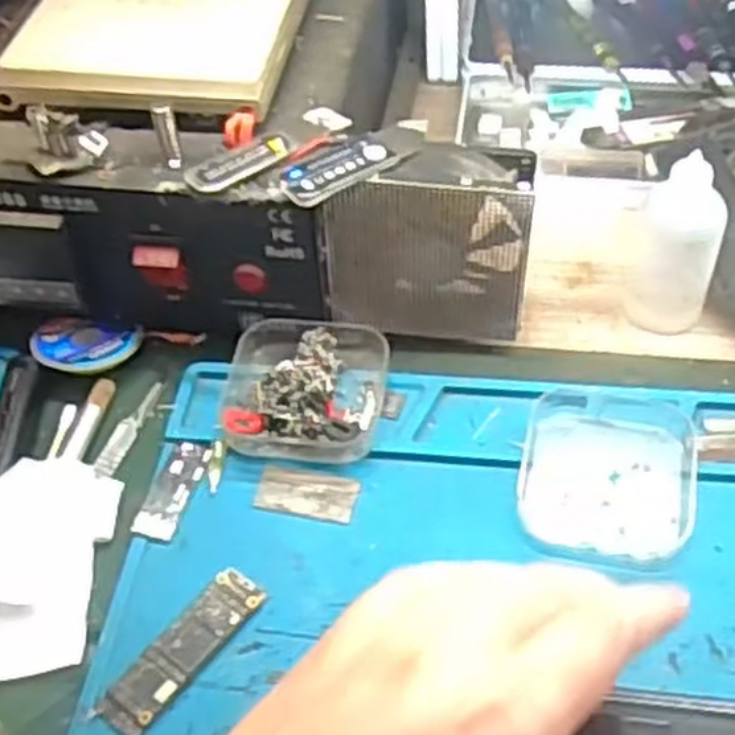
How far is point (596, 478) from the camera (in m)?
0.36
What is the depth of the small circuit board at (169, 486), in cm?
37.6
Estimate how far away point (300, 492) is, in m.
0.37
